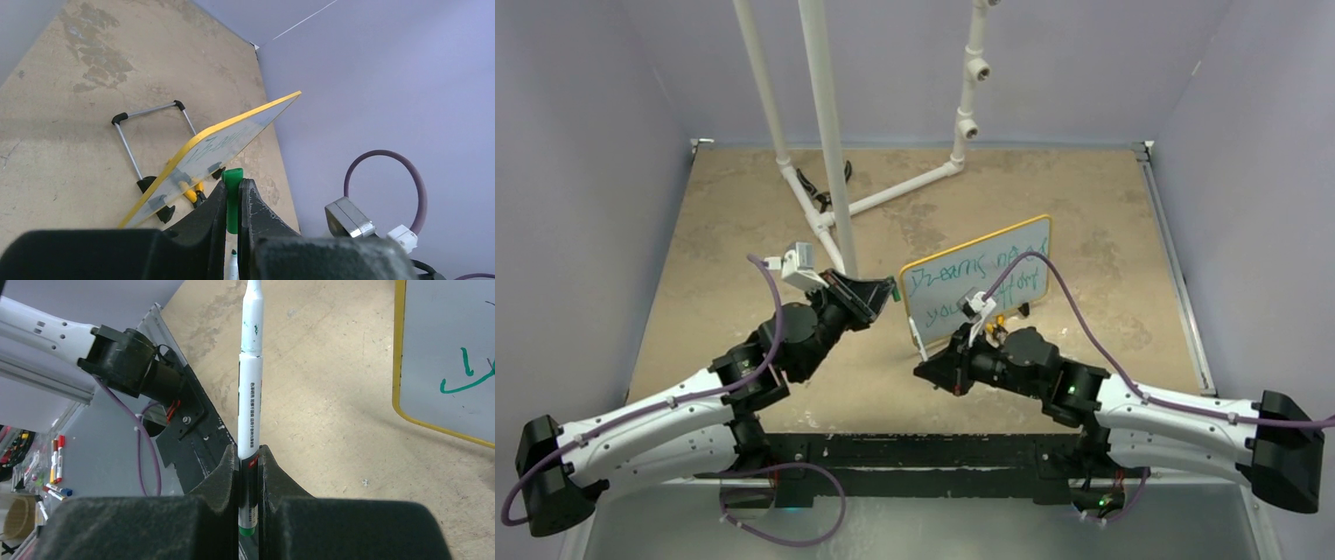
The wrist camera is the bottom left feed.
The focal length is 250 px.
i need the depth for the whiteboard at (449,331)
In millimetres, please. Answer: Maybe 143 mm.
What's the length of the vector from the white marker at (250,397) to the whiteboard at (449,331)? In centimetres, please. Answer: approx 12.7 cm
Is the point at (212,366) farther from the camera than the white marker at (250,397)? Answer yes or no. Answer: Yes.
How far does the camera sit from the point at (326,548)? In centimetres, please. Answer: I'd say 3.0 cm.
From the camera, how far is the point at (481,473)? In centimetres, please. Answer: Close to 20.1 cm.
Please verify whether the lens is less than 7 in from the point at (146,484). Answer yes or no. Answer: No.
